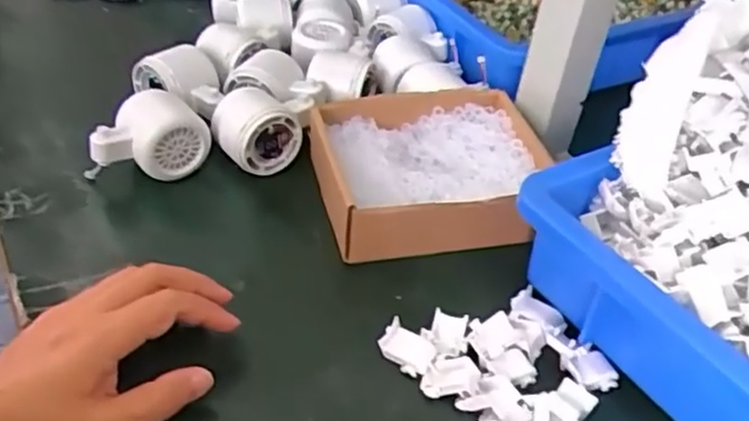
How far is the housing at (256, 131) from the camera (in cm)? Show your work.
Opposite edges: (220, 101), (292, 161)
True size ≈ 7.6 cm
Apparent size = √((292 − 220)² + (161 − 101)²) = 94 px
Focal length ≈ 690 px
Distance from the camera = focal length × true size / apparent size = 690 × 7.6 / 94 = 55.8 cm
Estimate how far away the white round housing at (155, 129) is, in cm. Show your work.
Opposite edges: (88, 137), (211, 137)
True size ≈ 9.5 cm
Apparent size = 211 − 88 = 123 px
Distance from the camera = focal length × true size / apparent size = 690 × 9.5 / 123 = 53.3 cm
